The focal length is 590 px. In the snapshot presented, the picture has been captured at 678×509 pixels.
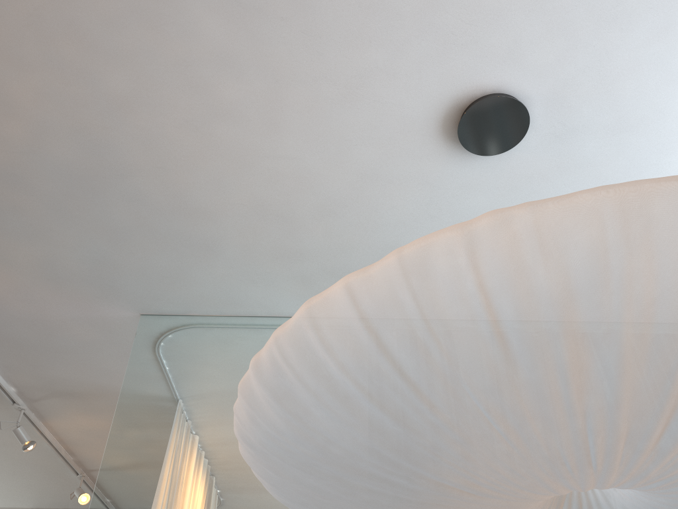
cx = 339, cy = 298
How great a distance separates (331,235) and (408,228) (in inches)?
12.6

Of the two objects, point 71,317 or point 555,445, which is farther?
point 71,317

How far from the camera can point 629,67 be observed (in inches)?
72.5

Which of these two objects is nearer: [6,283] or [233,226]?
[233,226]

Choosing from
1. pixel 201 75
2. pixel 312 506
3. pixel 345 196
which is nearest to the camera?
pixel 312 506

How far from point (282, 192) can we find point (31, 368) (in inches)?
79.3

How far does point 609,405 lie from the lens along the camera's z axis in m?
0.82

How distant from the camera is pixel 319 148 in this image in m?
2.09

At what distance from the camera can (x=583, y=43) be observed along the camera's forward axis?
178 cm

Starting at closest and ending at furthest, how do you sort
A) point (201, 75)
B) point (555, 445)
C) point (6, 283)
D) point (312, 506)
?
point (555, 445)
point (312, 506)
point (201, 75)
point (6, 283)

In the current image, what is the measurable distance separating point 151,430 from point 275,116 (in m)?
1.43

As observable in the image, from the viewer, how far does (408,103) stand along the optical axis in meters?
1.95

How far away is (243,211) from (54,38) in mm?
861

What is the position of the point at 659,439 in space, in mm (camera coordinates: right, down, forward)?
(484, 213, 885)

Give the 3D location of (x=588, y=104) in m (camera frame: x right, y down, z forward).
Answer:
(0.83, -0.65, 1.95)

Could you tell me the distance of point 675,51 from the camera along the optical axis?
180 cm

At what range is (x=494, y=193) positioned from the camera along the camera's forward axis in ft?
7.40

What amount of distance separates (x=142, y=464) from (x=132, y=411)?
26 centimetres

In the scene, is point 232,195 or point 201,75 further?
point 232,195

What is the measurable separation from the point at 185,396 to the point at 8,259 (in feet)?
3.23

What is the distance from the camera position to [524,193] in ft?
7.40

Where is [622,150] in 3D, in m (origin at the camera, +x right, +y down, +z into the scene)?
(1.01, -0.53, 2.09)

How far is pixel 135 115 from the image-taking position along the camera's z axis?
199cm
